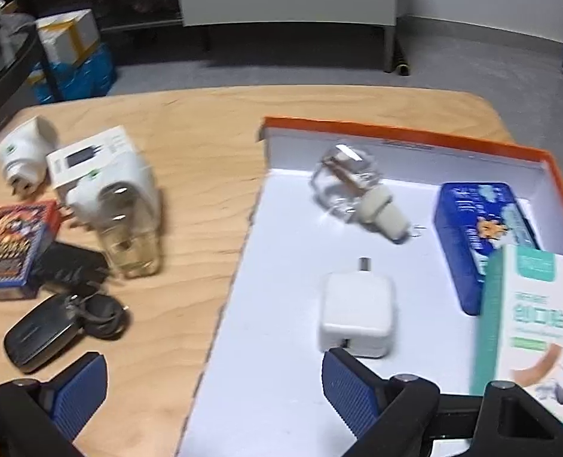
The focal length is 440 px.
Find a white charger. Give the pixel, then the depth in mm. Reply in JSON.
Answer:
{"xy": [358, 313], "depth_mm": 235}

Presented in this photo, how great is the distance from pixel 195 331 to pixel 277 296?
0.184ft

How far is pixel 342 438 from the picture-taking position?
213mm

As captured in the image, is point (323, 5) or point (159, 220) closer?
point (159, 220)

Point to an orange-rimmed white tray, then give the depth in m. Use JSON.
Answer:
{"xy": [271, 370], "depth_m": 0.243}

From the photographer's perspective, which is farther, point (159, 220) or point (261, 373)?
point (159, 220)

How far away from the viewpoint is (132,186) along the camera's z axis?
0.287m

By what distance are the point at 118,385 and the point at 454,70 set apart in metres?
1.446

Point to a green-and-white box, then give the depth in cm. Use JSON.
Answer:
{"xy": [540, 340], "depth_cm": 19.4}

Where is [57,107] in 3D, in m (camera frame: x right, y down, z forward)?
(-0.268, -0.152, 0.483)

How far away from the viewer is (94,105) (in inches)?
18.66

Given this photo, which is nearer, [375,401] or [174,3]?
[375,401]

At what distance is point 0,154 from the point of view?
1.153 feet

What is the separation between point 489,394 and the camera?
84 millimetres

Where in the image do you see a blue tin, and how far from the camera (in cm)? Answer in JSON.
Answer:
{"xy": [483, 239], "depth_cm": 26.1}

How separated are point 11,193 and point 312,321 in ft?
1.005

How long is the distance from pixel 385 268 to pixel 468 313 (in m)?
0.064

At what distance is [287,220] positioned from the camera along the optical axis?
1.067ft

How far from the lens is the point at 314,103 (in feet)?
1.465

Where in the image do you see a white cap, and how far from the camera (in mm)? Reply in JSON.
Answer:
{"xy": [378, 206], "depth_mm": 298}

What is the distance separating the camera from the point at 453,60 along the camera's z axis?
1401 millimetres

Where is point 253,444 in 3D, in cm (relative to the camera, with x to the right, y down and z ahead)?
(-1.2, 11.2, 21.2)
